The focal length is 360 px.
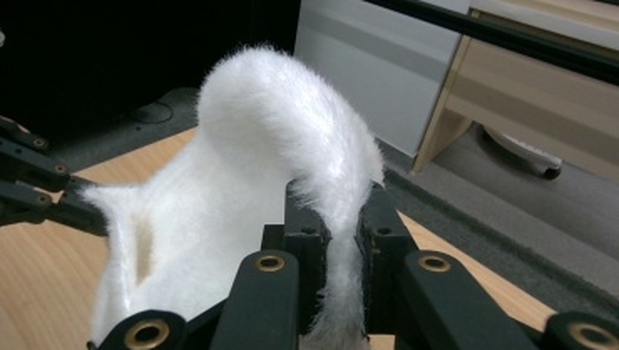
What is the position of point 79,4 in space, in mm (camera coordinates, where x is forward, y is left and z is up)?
(1137, 730, 542)

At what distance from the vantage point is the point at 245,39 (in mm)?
1413

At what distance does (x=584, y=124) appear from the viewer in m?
1.11

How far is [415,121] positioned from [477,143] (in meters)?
0.53

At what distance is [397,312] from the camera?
78mm

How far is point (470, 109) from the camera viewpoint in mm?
1330

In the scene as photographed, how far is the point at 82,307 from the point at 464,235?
1293 mm

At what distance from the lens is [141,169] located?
512 millimetres

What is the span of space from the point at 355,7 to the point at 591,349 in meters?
1.55

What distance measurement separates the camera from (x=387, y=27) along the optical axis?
54.52 inches

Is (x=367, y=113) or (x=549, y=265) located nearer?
(x=549, y=265)

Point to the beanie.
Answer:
[223, 225]

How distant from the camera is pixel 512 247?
1320 mm

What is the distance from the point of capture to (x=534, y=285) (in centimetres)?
121.2

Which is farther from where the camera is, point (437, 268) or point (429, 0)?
point (429, 0)

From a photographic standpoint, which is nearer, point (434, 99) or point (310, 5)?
point (434, 99)

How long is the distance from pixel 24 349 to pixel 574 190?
75.33 inches

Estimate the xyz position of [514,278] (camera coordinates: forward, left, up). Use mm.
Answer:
(1222, -687, -348)
